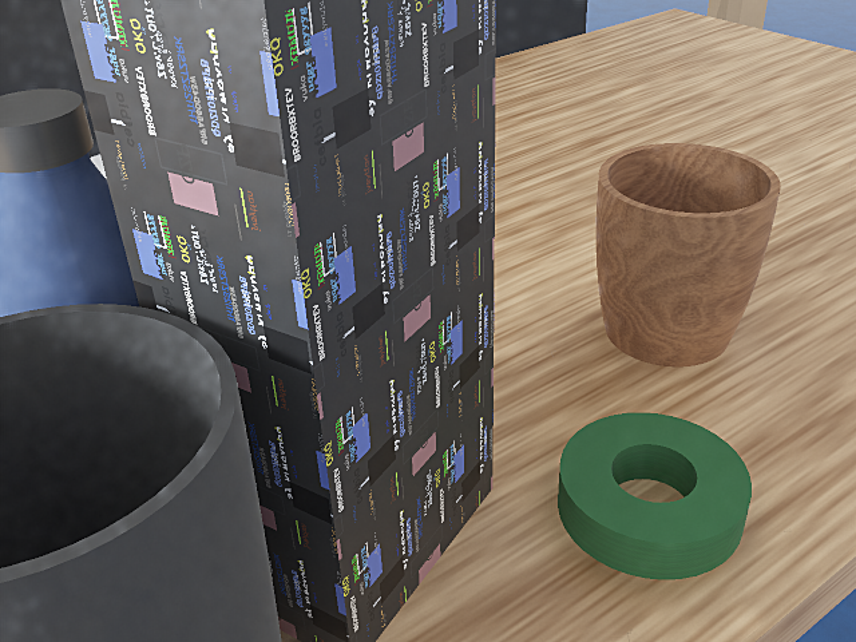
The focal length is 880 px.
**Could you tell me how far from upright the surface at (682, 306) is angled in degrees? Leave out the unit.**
6

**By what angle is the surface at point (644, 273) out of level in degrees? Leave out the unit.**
86

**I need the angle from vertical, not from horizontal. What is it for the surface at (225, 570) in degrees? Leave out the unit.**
0

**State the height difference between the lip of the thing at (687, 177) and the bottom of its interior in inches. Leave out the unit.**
3

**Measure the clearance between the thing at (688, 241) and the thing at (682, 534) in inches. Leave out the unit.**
2

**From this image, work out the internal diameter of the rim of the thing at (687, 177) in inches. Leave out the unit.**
3

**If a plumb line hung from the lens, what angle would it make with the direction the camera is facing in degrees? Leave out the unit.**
56

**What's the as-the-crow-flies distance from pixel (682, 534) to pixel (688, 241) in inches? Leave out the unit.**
5

